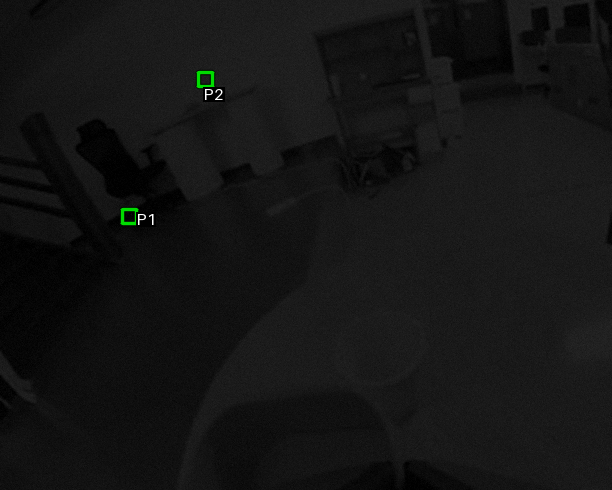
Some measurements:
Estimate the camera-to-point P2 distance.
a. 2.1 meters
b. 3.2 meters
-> b. 3.2 meters
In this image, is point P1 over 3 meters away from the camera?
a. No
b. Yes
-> b. Yes
